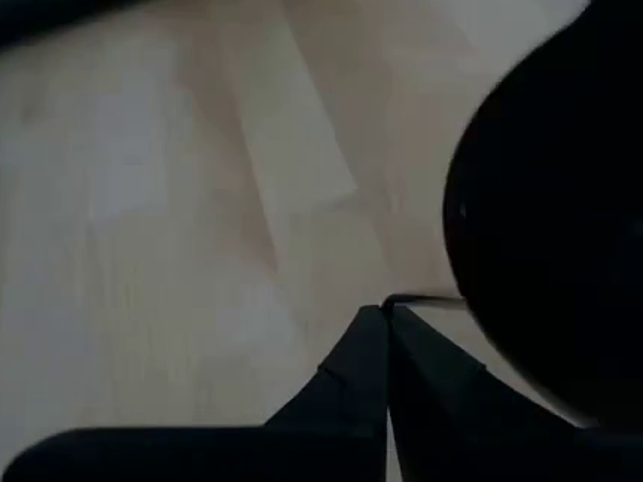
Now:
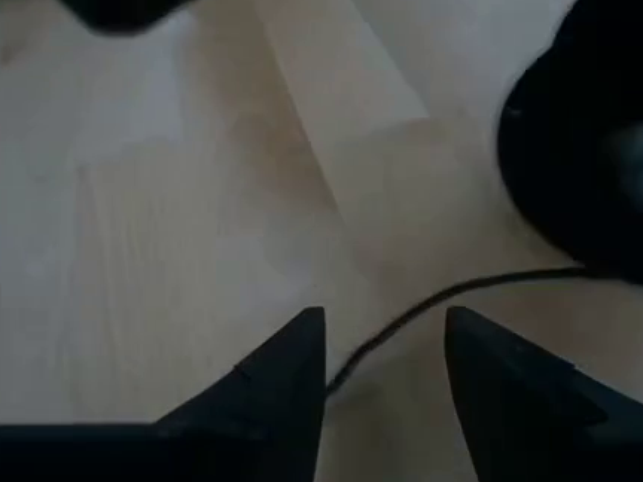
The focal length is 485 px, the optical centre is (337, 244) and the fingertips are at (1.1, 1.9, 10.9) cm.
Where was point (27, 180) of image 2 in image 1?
[49, 238]
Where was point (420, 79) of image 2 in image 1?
[355, 154]
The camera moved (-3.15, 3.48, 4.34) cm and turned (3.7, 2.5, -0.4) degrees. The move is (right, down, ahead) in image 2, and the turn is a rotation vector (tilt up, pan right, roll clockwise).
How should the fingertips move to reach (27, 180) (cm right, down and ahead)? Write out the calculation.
Match in image 1: (49, 238)
Lens distortion: small
With the camera's turn undone = (49, 238) rotated by (-3.7, -2.5, 0.4) degrees = (19, 267)
Shift in y = 267 - 180 = 87 px
Pixels from centre = 267 - 244 = 23 px
Depth = (focal length * move down - pixels from centre * move ahead) / shift = (485 * 3.48 - 23 * 4.34) / 87 = (1687.8 - 99.82) / 87 = 1587.98 / 87 = 18.3 cm
Right of the camera = (x - centre x) * depth / focal length = (27 - 337) * 18.3 / 485 = -11.7 cm
Down from the camera = (y - centre y) * depth / focal length = (180 - 244) * 18.3 / 485 = -2.4 cm
Offset = (right, down, depth) - fingertips = (-11.7, -2.4, 18.3) - (1.1, 1.9, 10.9) = (-12.8, -4.3, 7.4) cm
Between the fingers? no
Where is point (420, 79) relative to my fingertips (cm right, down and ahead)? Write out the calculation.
Match in image 1: (355, 154)
Lens distortion: small
With the camera's turn undone = (355, 154) rotated by (-3.7, -2.5, 0.4) degrees = (334, 186)
Shift in y = 186 - 79 = 107 px
Pixels from centre = 186 - 244 = -58 px
Depth = (focal length * move down - pixels from centre * move ahead) / shift = (485 * 3.48 - (-58) * 4.34) / 107 = (1687.8 - (-251.72)) / 107 = 1939.52 / 107 = 18.1 cm
Right of the camera = (x - centre x) * depth / focal length = (420 - 337) * 18.1 / 485 = 3.1 cm
Down from the camera = (y - centre y) * depth / focal length = (79 - 244) * 18.1 / 485 = -6.2 cm
Offset = (right, down, depth) - fingertips = (3.1, -6.2, 18.1) - (1.1, 1.9, 10.9) = (2.0, -8.1, 7.2) cm
Between the fingers? no
